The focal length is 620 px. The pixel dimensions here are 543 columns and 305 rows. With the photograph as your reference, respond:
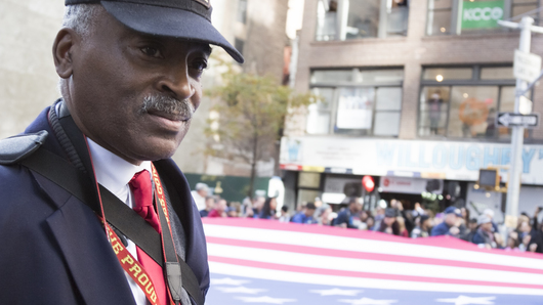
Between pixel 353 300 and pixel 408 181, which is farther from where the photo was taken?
pixel 408 181

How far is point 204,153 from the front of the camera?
3388 centimetres

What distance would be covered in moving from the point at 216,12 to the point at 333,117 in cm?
1296

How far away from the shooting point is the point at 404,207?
25373 millimetres

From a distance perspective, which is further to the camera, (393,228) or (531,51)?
(531,51)

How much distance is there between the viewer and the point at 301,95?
2805cm

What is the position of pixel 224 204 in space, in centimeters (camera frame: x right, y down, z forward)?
(-132, 148, 1778)

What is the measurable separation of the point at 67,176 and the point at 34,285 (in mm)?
295

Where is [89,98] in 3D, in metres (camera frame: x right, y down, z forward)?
(-0.45, -0.13, 1.58)

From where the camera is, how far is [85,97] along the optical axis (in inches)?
62.3

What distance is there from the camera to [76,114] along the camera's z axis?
1621 millimetres

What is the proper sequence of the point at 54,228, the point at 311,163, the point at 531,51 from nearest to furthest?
the point at 54,228
the point at 531,51
the point at 311,163

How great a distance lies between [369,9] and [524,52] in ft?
40.3

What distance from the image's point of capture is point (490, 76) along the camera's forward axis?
78.7 feet

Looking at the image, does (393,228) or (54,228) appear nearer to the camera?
(54,228)

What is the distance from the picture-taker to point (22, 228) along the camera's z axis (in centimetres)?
135

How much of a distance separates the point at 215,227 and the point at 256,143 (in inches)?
1012

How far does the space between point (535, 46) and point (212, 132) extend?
53.3 feet

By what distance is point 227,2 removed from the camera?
38972mm

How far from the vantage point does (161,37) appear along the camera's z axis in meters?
1.54

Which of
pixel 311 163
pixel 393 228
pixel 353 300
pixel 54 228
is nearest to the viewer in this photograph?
pixel 54 228

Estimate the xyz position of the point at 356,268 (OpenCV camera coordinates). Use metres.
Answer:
(0.78, 1.08, 5.70)

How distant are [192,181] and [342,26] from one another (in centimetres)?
1306
